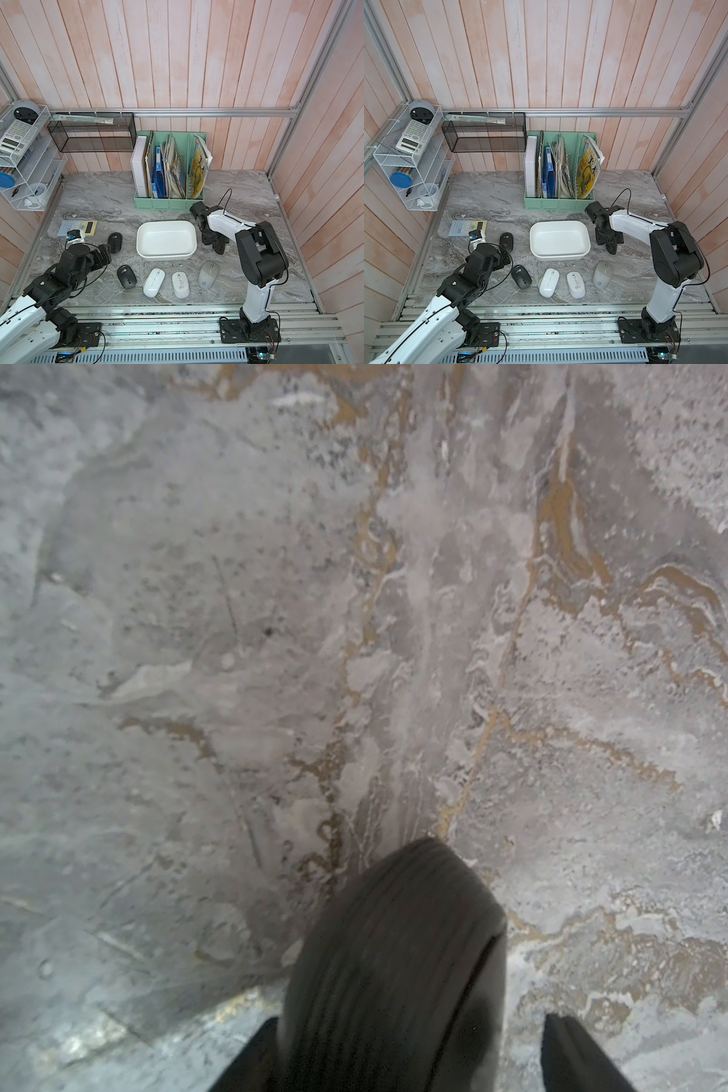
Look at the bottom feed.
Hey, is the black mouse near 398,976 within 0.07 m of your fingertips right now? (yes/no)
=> Yes
